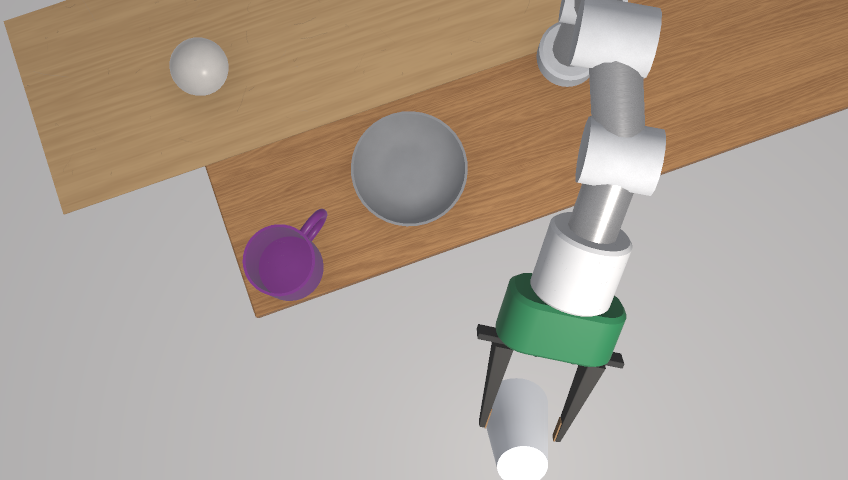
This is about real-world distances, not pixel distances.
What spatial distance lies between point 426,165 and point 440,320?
0.63 metres

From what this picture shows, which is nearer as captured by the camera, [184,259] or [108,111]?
[108,111]

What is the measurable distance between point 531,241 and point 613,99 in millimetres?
997

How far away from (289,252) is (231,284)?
638mm

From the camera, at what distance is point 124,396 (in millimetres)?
1707

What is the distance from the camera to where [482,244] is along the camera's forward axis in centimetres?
173.8

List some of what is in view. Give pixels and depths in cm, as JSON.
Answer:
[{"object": "bowl", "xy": [409, 168], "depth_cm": 113.6}, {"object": "mug", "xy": [285, 259], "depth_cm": 112.4}]

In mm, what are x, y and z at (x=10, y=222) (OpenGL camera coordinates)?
(-748, 32, -1745)

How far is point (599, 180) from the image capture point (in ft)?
2.51

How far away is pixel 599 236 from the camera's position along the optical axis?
0.79 m

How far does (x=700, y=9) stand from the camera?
1163mm

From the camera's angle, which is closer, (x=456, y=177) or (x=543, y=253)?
(x=543, y=253)

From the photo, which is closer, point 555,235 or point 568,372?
point 555,235

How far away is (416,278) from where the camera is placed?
68.15 inches

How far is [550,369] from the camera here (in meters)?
1.71

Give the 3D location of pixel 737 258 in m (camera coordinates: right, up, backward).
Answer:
(0.563, -0.033, -1.734)

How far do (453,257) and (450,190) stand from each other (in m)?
0.62

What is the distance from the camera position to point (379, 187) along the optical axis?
113.2cm
